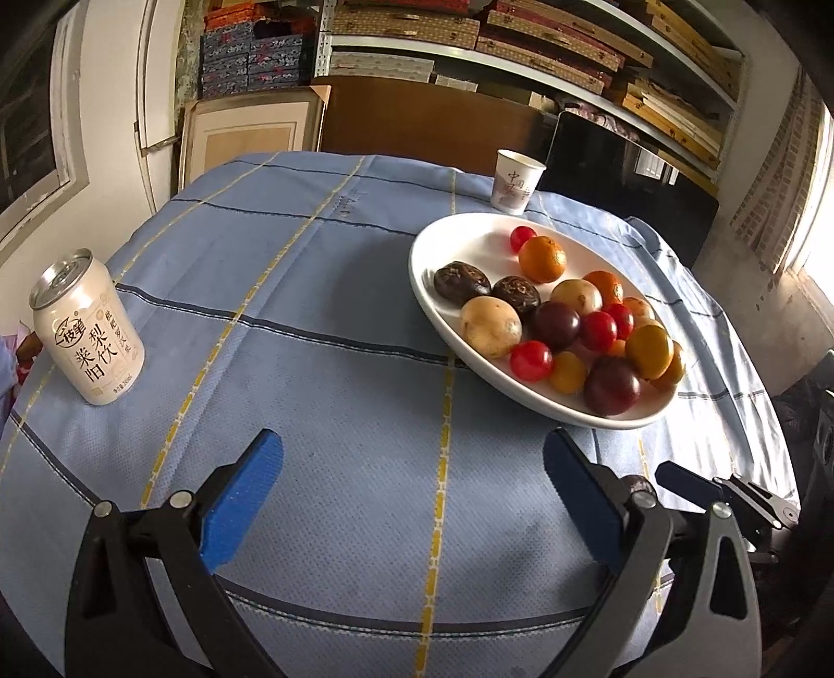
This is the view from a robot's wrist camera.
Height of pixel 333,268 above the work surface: 0.0 centimeters
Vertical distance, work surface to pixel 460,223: 3.2 centimeters
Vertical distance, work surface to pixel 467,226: 2.8 centimeters
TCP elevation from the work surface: 4.6 centimeters
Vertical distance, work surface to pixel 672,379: 4.3 centimeters
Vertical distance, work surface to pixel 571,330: 3.7 centimeters
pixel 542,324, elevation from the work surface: 3.1 centimeters
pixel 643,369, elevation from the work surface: 5.0 centimeters
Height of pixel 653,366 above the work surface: 5.6 centimeters
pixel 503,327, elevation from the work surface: 3.6 centimeters
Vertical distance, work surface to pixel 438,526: 0.0 centimeters
